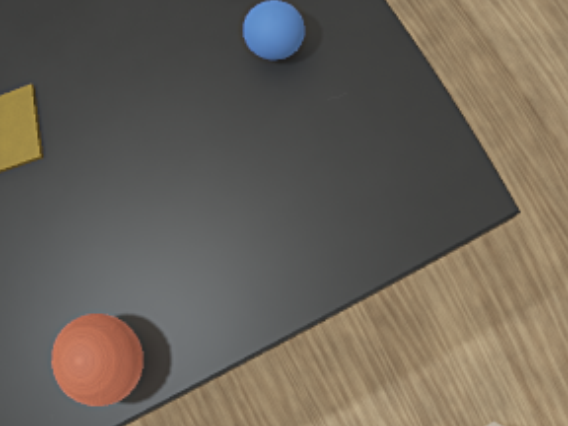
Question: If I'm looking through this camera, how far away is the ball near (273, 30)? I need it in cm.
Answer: 39.0 cm

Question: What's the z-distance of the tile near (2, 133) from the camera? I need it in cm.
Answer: 43.3 cm

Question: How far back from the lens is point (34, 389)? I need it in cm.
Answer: 39.8 cm

